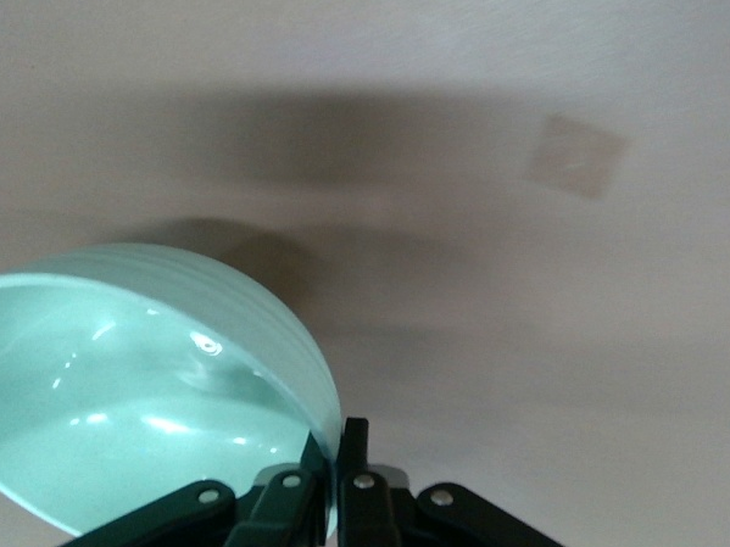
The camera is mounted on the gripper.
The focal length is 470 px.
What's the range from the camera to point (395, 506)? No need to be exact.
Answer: 11 cm
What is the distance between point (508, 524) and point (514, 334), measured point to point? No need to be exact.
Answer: 11 cm
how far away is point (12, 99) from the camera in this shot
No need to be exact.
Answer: 18 cm
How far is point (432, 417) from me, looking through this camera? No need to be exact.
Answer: 22 cm
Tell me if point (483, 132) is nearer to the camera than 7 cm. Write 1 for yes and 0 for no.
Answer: 0
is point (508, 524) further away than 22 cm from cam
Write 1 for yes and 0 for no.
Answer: 0
